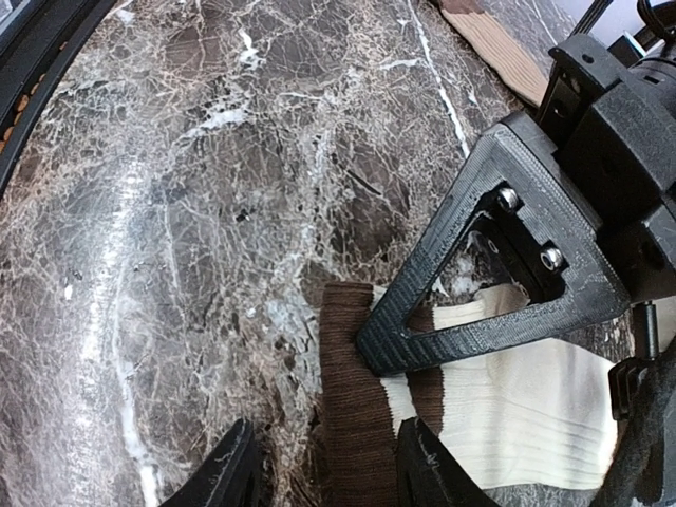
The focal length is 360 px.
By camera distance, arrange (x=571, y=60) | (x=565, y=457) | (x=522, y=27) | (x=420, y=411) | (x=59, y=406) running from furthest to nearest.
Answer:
(x=522, y=27) → (x=565, y=457) → (x=420, y=411) → (x=59, y=406) → (x=571, y=60)

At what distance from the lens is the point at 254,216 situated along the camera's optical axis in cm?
12.9

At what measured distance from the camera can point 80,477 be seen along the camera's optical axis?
0.081 meters

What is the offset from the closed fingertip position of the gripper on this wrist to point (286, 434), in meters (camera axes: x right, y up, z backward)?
(-0.014, -0.007, -0.014)

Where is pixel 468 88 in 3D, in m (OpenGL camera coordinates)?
(0.089, 0.105, -0.202)

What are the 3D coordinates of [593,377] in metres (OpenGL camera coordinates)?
(0.148, -0.069, -0.156)

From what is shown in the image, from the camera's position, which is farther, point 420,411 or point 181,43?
point 181,43

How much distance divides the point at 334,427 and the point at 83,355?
85 millimetres

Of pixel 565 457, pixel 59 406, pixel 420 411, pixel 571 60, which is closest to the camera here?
pixel 571 60

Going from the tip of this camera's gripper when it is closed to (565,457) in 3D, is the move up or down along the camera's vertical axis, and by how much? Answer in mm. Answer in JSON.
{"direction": "down", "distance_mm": 51}

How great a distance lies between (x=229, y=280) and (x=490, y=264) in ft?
0.381

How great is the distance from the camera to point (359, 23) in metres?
0.190

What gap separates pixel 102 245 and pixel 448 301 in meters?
0.134

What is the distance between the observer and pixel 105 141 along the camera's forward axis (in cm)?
11.9

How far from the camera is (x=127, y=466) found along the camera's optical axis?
0.088 meters

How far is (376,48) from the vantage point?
18.6 centimetres

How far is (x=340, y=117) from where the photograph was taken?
0.158 m

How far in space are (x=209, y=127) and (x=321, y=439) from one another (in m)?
0.125

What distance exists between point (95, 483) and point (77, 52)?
0.593ft

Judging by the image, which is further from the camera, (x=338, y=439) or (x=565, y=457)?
(x=565, y=457)

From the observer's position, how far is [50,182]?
106 millimetres

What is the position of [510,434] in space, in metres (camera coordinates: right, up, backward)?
(0.080, -0.078, -0.131)

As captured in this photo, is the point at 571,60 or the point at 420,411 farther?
the point at 420,411

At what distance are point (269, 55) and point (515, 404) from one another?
0.199 m

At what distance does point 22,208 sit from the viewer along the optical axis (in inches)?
3.93

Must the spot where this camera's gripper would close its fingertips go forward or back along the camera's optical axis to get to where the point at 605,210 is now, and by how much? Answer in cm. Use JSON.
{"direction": "back", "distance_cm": 1.8}

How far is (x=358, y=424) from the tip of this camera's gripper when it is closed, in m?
0.017
